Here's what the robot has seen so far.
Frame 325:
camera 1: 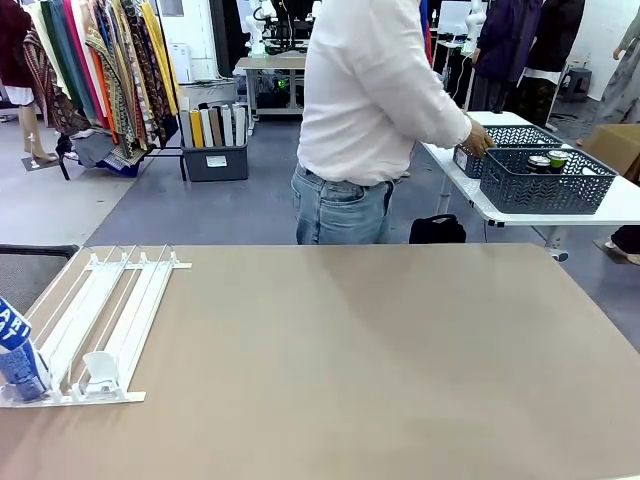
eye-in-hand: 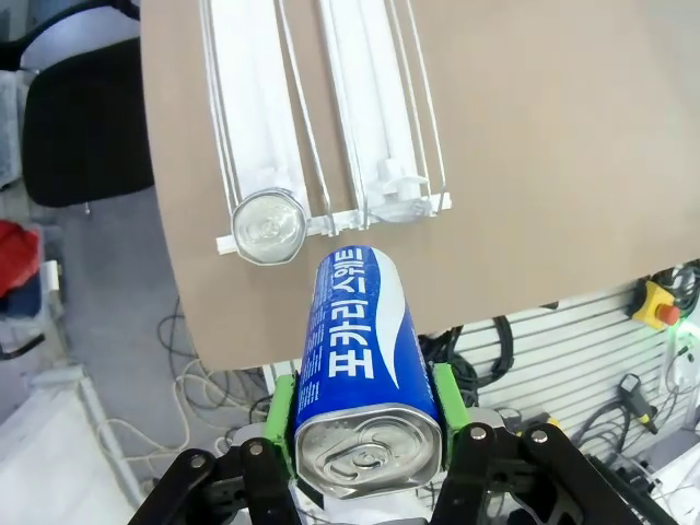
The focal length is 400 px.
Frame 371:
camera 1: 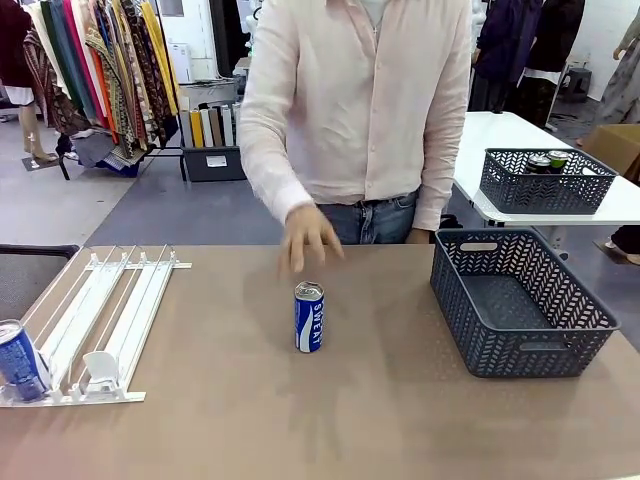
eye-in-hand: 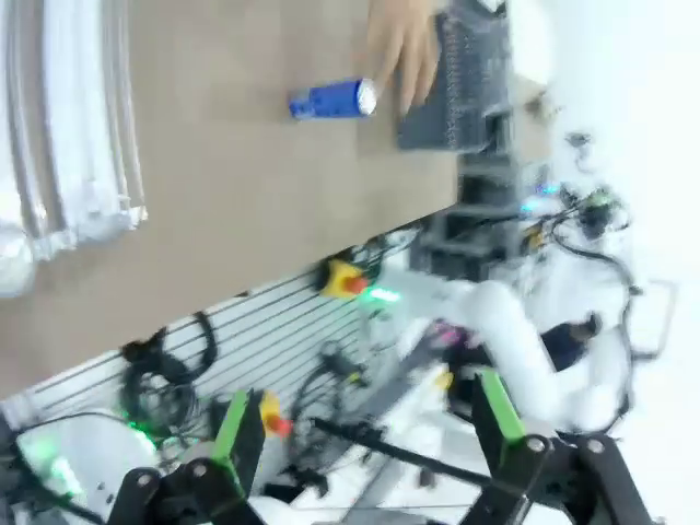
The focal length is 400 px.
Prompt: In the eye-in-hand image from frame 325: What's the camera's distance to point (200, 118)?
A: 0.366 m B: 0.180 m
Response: A

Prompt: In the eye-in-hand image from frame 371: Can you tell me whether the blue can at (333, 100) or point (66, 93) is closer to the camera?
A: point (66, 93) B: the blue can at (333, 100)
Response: A

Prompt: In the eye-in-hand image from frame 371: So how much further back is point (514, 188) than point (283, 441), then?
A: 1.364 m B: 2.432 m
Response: A

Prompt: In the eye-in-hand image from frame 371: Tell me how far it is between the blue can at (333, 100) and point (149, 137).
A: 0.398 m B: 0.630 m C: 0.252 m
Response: C

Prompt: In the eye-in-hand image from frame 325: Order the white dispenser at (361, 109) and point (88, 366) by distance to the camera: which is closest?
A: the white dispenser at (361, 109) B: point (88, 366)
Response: A

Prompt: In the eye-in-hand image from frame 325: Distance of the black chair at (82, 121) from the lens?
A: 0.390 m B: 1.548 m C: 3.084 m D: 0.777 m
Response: D

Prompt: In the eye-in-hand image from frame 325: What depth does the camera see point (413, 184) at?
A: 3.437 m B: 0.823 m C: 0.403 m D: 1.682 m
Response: C

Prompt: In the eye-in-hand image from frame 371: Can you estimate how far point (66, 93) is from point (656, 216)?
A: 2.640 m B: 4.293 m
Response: B

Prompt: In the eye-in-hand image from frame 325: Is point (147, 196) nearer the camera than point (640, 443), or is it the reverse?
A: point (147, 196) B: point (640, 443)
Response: B

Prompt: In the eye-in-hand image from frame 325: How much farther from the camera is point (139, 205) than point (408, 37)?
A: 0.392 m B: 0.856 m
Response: B

